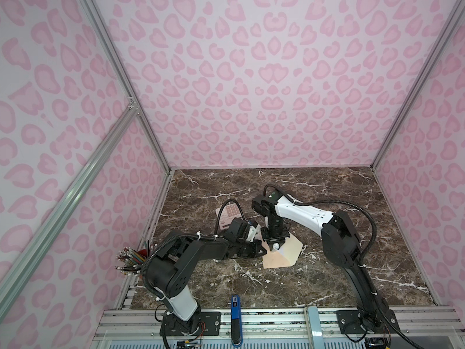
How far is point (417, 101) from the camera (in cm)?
93.6
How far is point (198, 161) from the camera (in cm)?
124.1
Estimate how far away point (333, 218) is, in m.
0.59
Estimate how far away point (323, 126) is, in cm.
107.4
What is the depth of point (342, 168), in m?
1.23
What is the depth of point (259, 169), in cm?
122.6
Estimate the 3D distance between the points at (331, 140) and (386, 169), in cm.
35.1
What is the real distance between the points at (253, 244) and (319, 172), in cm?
59.5
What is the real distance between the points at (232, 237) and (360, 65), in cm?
83.5
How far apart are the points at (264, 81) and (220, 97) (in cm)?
20.7
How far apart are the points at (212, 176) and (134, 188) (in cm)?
38.0
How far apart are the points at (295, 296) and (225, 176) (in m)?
0.69
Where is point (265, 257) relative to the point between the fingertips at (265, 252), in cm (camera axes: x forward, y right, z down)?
-0.6, -0.3, 1.7
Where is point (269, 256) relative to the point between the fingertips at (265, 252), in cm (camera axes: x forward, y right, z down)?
-1.2, 1.4, 1.1
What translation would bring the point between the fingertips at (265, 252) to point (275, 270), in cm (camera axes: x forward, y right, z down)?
-4.0, 3.7, 5.9
